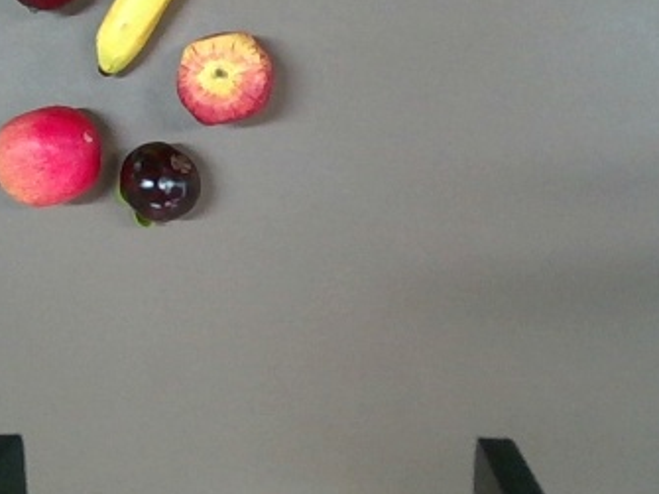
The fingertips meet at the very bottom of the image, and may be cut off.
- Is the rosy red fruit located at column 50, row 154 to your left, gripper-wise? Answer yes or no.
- Yes.
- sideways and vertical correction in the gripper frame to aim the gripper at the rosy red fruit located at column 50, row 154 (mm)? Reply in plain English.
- To line the gripper up with the rosy red fruit located at column 50, row 154 in its own frame, it should move 169 mm to the left and 53 mm up.
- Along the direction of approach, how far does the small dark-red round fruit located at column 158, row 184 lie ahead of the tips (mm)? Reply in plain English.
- In the gripper's forward direction, the gap from the tips to the small dark-red round fruit located at column 158, row 184 measures 397 mm.
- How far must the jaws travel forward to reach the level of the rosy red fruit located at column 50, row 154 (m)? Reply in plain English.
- In the pointing direction, the distance still to close between the jaws and the rosy red fruit located at column 50, row 154 is 0.390 m.
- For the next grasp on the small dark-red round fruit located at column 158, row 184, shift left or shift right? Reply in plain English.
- To center on the small dark-red round fruit located at column 158, row 184, the arm must translate left.
